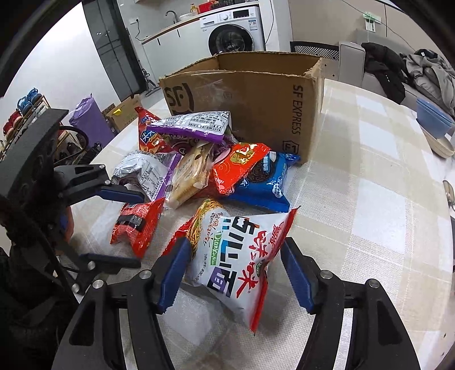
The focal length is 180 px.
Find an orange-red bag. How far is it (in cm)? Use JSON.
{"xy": [239, 165], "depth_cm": 15.9}
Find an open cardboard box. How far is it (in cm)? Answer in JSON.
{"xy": [256, 100], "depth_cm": 15.8}
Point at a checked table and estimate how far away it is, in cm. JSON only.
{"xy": [370, 199], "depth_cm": 16.8}
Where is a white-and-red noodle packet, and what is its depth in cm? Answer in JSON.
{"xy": [236, 256], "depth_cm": 10.0}
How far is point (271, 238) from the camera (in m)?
0.103
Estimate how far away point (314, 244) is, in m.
0.155
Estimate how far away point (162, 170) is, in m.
0.209
